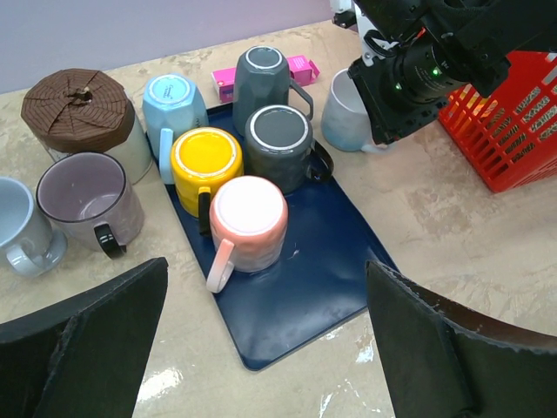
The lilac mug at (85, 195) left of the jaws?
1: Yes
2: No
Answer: 1
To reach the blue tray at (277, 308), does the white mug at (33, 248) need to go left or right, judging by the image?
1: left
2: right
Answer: 2
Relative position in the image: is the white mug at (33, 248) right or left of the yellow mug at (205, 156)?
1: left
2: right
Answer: 1
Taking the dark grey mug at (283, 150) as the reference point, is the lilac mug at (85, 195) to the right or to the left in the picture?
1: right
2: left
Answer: 2
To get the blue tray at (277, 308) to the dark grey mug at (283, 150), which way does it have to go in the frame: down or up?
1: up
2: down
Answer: 1
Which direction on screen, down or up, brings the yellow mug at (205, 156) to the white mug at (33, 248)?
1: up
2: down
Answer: 2
